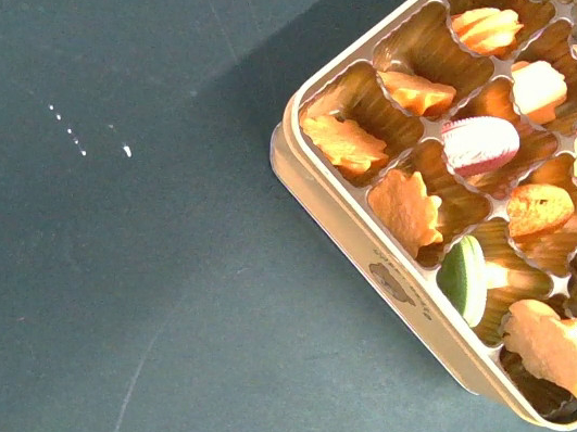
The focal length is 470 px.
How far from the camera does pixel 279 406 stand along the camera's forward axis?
22.6 centimetres

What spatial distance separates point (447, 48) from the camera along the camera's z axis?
0.714 ft

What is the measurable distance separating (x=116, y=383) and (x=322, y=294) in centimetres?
10.6

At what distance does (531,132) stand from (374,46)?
8.0 cm

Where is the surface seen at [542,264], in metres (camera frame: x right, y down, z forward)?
(0.115, 0.022, 0.216)

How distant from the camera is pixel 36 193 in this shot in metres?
0.217

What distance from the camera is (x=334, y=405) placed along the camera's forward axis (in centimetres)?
23.1

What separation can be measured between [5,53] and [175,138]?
8.9 cm

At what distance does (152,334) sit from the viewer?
220 millimetres

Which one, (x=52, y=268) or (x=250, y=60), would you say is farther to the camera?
(x=250, y=60)

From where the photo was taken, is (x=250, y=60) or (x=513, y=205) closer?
(x=513, y=205)

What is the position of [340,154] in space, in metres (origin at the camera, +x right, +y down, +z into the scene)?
(0.022, -0.026, 0.204)

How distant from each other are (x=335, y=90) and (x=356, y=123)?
0.022 meters

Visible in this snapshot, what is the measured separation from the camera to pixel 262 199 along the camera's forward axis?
235mm

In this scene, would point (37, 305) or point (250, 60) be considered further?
point (250, 60)

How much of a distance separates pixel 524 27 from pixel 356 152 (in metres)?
0.101

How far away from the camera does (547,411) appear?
0.202 metres

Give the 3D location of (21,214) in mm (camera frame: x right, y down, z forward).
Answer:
(-125, -1, 215)

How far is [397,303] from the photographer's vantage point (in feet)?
0.754

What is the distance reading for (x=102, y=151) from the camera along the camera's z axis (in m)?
0.224

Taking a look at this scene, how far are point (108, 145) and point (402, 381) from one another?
18.6 cm
